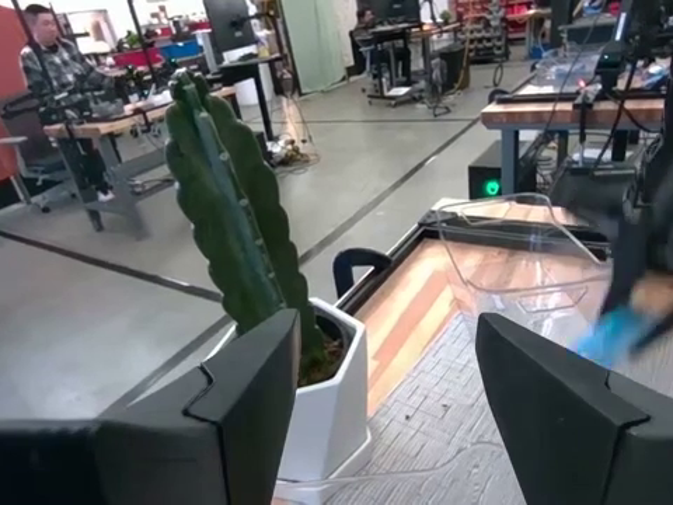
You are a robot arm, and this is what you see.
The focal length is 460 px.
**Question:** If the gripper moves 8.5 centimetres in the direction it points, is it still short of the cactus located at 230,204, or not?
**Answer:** Yep.

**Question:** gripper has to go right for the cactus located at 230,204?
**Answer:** Nope.

